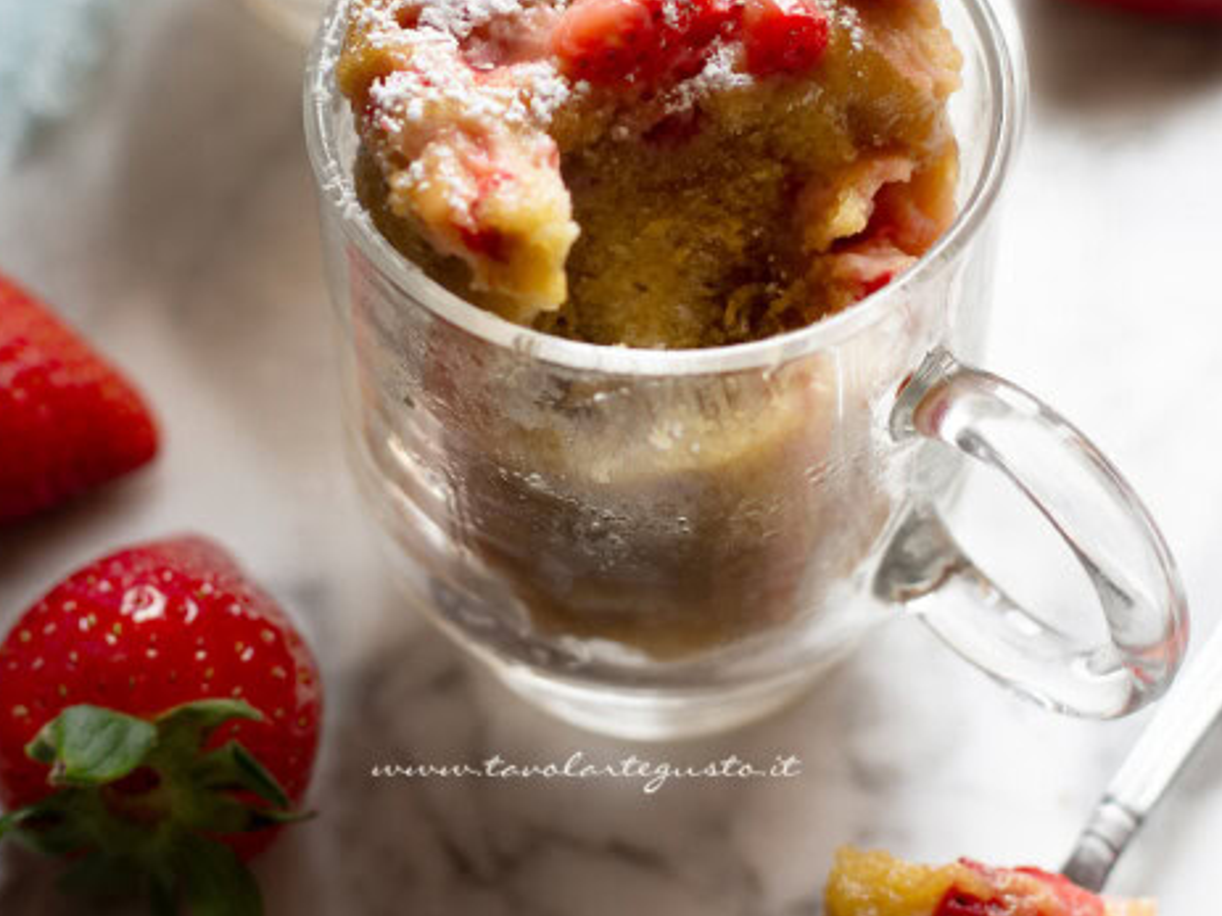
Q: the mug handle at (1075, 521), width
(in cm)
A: 2.8 cm
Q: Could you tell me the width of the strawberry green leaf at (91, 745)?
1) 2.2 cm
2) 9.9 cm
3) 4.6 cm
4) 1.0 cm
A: 4
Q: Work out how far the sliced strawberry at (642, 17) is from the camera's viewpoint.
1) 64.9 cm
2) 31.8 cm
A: 2
